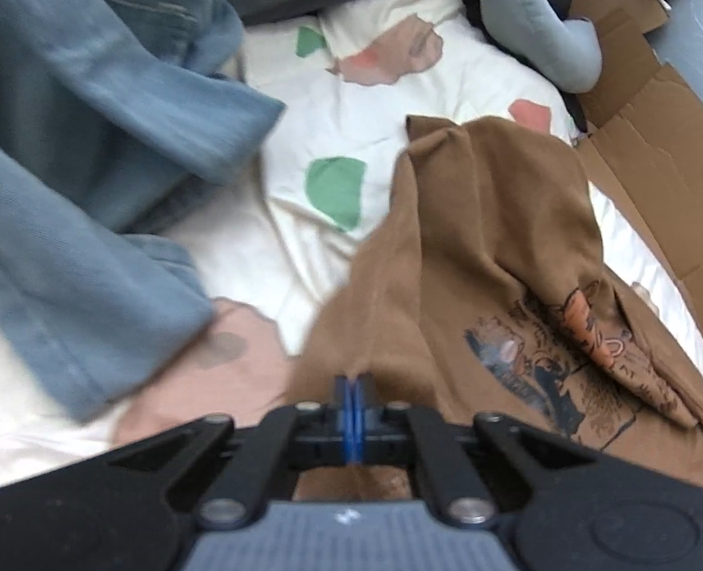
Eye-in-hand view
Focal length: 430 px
Seen from the camera, the spot at pixel (x=308, y=34) lies at a depth of 40.2 centimeters.
The spot at pixel (x=87, y=383) sits 18.9 centimeters from the camera.
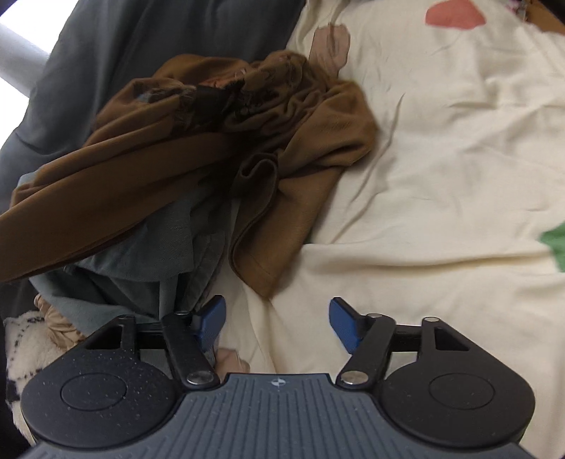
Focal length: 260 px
Seen from the camera, the spot at pixel (x=272, y=250) lies at a depth of 18.3 centimeters.
The spot at pixel (x=490, y=305) sits 9.6 centimeters from the camera.
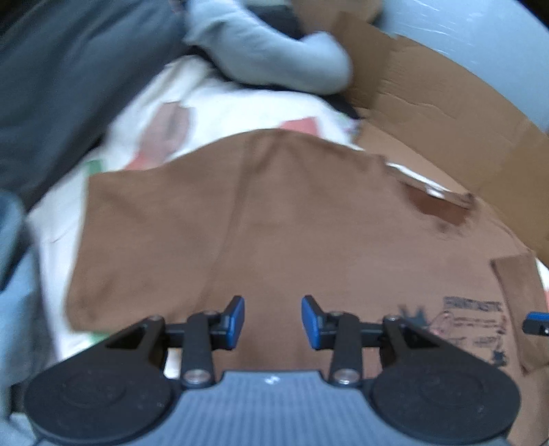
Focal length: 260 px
Seen from the camera, the spot at pixel (x=224, y=291) lies at a depth of 18.9 centimeters.
The spot at pixel (x=446, y=143) sits 37.7 centimeters from the camera.
